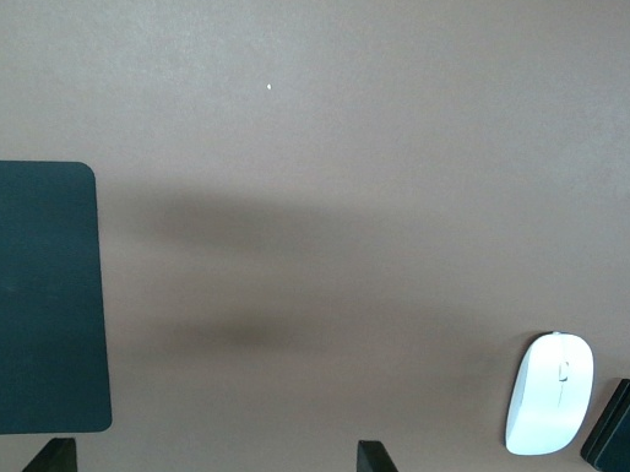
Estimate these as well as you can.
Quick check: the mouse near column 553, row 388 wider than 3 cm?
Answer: yes
